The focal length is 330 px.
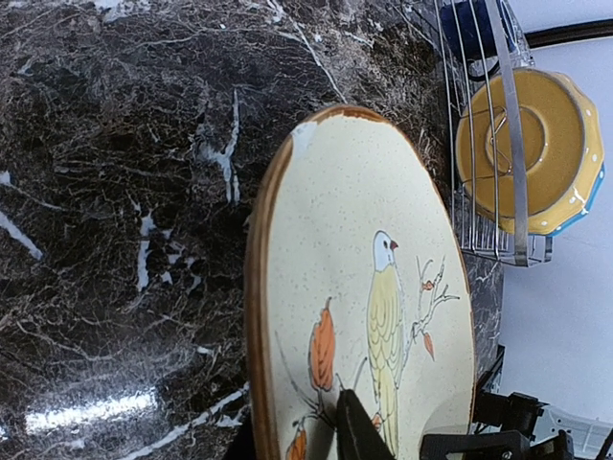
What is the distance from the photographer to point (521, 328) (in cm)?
63.2

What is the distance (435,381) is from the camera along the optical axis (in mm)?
159

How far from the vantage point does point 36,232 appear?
0.12 m

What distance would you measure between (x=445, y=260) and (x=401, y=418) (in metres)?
0.10

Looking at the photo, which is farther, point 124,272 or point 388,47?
point 388,47

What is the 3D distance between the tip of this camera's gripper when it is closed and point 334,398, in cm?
0.9

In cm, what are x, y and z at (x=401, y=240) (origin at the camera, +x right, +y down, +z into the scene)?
(4.9, 0.4, 15.1)

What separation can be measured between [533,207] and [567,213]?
1.52 inches

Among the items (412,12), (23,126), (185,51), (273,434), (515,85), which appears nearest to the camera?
(273,434)

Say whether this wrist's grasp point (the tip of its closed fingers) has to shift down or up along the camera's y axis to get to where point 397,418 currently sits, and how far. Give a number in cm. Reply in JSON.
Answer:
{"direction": "down", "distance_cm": 3.1}

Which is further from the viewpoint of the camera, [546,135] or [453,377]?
[546,135]

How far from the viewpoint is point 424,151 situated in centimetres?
34.5

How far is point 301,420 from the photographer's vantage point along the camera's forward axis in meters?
0.08

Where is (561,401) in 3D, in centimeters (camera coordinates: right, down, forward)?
(63.1, 40.7, 53.6)

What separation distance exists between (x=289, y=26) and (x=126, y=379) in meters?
0.26

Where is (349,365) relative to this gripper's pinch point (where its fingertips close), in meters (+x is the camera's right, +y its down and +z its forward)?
(0.015, -0.008, 0.014)

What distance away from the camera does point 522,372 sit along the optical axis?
2.042ft

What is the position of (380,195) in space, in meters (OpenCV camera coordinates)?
(0.035, -0.015, 0.138)

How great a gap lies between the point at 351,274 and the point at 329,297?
0.02 meters

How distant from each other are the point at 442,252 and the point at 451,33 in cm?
34.0

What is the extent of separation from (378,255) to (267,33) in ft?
0.57

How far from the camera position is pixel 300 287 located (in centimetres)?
8.9

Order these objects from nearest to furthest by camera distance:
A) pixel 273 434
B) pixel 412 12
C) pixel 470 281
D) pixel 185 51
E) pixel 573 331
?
1. pixel 273 434
2. pixel 185 51
3. pixel 412 12
4. pixel 470 281
5. pixel 573 331

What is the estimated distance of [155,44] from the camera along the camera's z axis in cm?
15.3

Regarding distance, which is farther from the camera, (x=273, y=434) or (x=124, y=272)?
(x=124, y=272)

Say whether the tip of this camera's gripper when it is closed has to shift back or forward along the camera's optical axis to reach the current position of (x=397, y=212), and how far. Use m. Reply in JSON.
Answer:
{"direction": "forward", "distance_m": 0.056}

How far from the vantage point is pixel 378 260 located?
0.13 m
